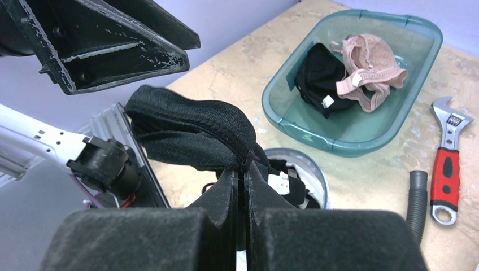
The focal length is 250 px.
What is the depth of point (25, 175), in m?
0.640
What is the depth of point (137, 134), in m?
0.129
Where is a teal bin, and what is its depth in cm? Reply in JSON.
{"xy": [356, 132], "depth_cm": 48.5}
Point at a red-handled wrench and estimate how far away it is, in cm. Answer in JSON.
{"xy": [453, 121], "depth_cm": 43.7}
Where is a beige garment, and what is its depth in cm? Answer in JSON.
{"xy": [373, 69], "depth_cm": 49.2}
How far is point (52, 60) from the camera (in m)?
0.151
